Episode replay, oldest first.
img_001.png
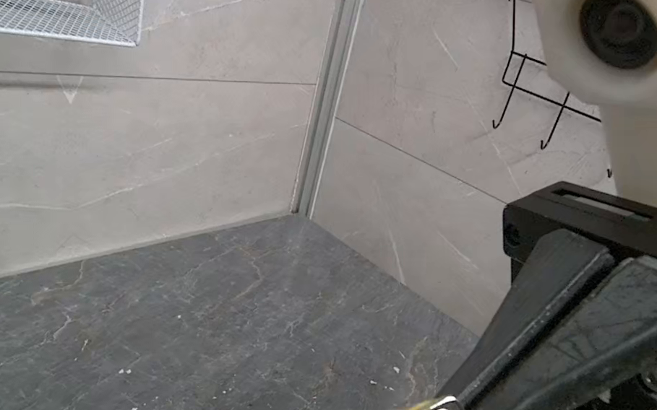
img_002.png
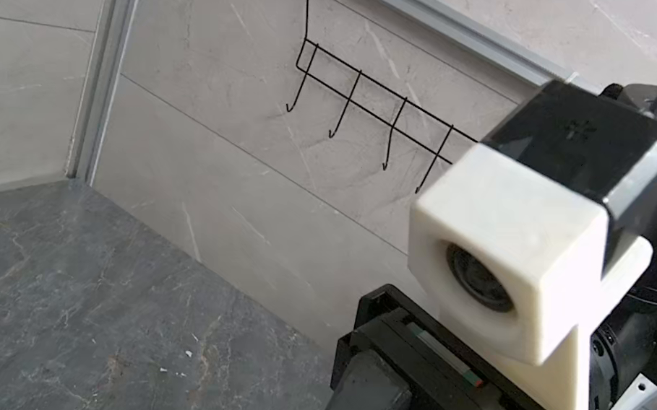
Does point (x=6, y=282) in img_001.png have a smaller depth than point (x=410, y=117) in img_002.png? Yes
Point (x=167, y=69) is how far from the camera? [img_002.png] 84.0 cm
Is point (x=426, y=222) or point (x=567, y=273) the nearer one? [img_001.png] Point (x=567, y=273)
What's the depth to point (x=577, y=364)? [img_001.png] 10.7 cm
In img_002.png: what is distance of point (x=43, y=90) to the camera 77.7 cm
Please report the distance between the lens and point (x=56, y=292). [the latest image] 60.7 cm
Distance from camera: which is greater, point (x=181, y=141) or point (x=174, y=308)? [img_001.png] Point (x=181, y=141)
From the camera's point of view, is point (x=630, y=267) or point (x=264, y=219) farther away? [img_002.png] Point (x=264, y=219)
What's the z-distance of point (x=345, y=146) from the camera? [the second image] 75.8 cm
